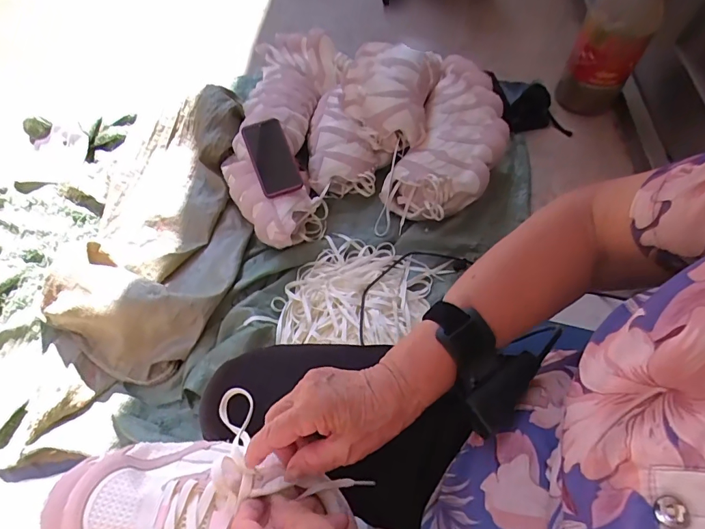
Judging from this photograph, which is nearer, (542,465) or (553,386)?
(542,465)

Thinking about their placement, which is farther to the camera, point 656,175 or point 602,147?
point 602,147

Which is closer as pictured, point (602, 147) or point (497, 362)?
point (497, 362)

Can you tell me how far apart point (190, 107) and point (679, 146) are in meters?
1.245

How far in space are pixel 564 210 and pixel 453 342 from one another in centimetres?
13.2

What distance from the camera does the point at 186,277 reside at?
0.849m

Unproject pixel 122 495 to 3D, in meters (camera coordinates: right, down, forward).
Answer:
(-0.172, 0.172, 0.320)

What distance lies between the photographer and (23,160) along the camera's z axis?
102.2 centimetres

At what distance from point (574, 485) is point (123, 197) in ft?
3.187

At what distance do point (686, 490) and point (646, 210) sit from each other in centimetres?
16.3

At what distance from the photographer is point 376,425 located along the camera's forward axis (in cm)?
30.0

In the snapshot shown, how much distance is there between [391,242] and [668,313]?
0.704 meters

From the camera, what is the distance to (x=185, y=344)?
76.4cm

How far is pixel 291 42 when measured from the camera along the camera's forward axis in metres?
1.045

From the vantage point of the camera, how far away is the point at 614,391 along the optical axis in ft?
0.742

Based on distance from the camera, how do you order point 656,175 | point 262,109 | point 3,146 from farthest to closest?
1. point 3,146
2. point 262,109
3. point 656,175

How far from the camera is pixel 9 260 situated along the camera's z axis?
34.20 inches

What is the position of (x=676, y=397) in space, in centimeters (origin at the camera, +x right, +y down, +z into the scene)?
(15.7, 6.4, 20.8)

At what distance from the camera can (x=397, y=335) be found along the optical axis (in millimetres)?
775

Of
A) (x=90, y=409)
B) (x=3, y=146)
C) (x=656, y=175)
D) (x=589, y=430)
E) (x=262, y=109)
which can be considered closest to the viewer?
(x=589, y=430)

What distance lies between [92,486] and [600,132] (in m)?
1.268

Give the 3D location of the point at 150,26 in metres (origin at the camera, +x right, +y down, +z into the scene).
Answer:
(-0.631, -0.742, 1.340)

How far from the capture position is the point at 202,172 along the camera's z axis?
0.932m
